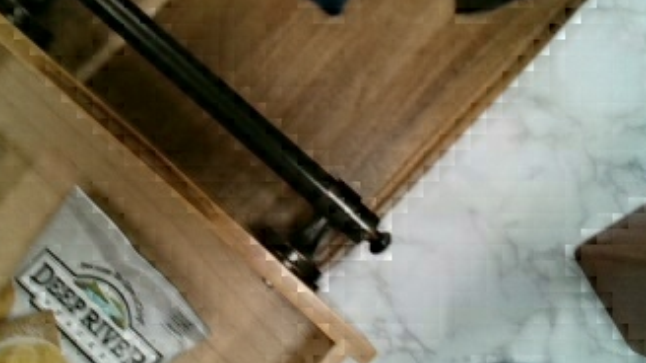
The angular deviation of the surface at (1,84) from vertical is 90°.
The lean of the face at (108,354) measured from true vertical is 81°.
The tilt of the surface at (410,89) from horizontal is 1°.
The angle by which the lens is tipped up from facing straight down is 4°.
